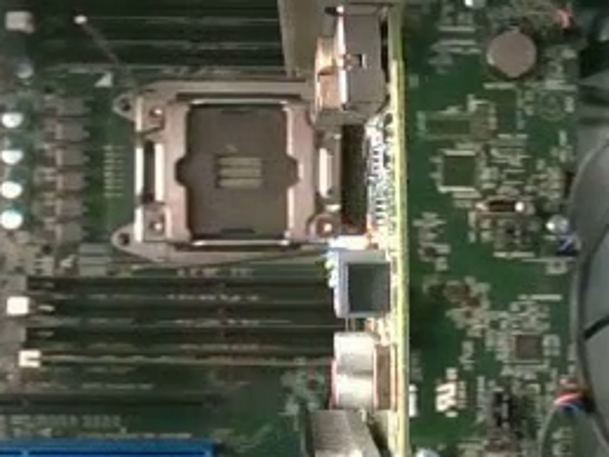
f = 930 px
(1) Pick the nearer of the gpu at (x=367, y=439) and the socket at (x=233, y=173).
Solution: It's the gpu.
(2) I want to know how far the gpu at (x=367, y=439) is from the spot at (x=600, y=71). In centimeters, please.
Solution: Just about 30.8 cm.
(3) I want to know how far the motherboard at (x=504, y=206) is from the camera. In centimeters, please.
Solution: The camera is 38.1 cm from the motherboard at (x=504, y=206).
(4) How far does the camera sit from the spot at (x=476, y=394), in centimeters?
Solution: I'd say 38.5 cm.
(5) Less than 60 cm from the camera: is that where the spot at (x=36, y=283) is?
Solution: Yes
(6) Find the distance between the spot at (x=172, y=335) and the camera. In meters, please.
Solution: 0.380 m.
